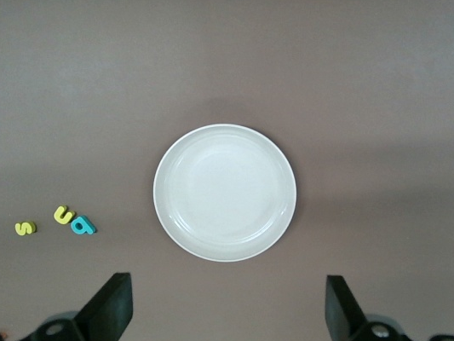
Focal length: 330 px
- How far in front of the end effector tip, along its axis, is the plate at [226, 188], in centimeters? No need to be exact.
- 32 cm
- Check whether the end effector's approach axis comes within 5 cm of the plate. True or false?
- true
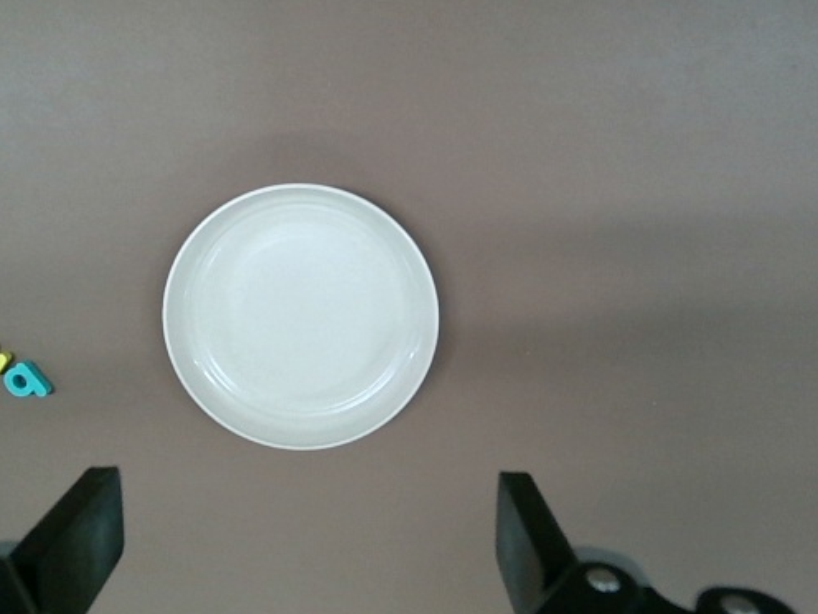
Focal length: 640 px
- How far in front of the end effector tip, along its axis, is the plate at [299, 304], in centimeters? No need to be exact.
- 32 cm
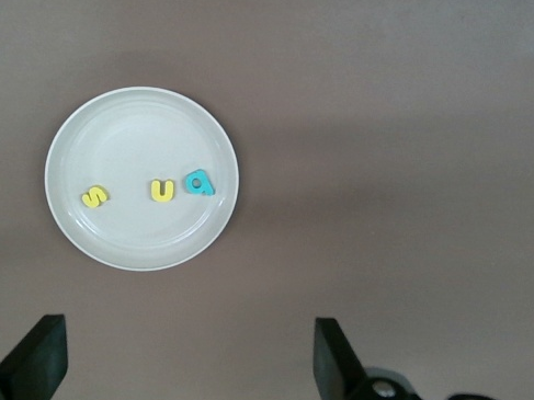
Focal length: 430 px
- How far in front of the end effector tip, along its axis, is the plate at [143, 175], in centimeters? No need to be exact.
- 30 cm
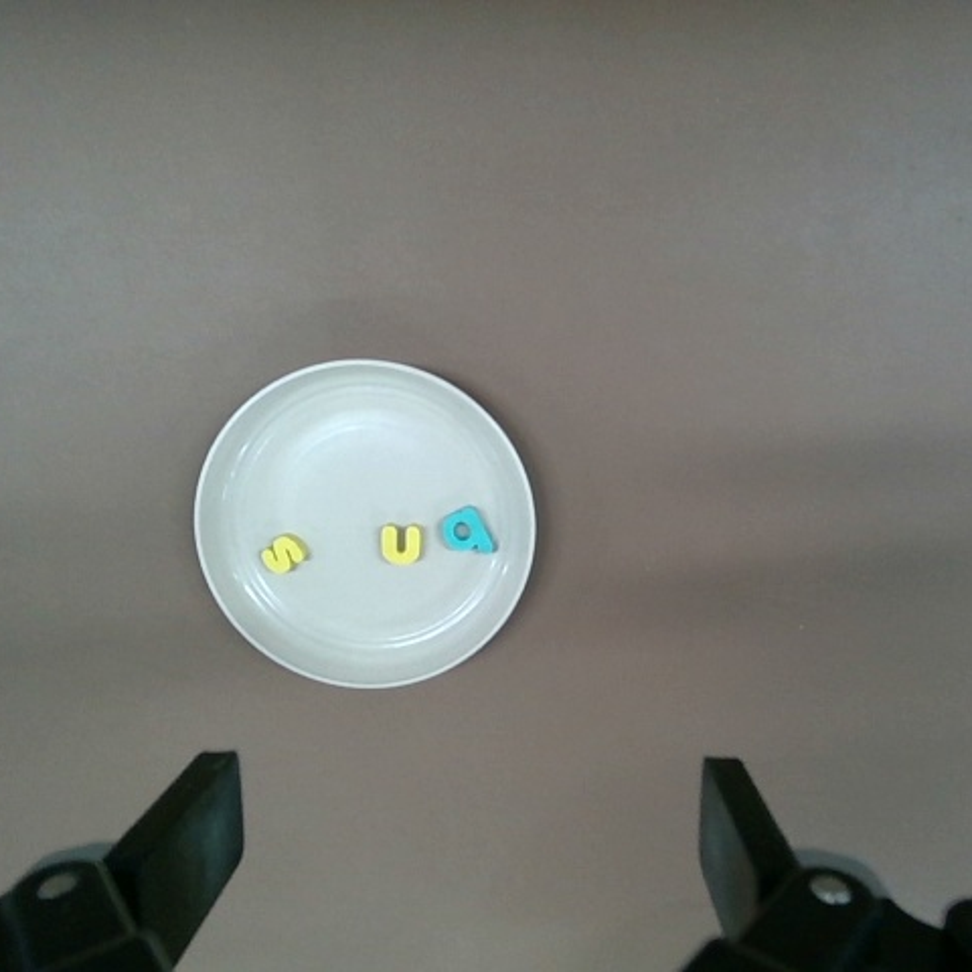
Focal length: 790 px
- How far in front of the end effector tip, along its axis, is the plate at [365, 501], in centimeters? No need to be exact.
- 32 cm
